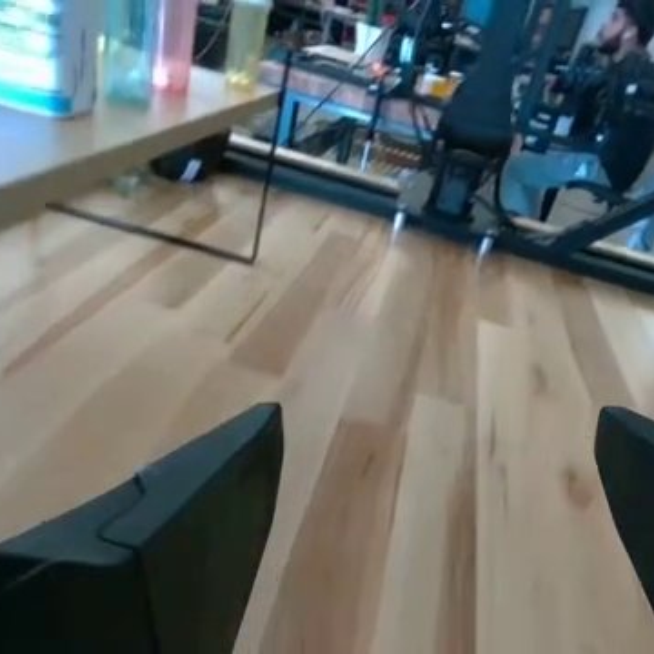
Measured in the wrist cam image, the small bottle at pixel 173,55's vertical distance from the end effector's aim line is 9cm up.
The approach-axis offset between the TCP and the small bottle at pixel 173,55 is 28cm.
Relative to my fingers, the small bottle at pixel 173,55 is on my left.
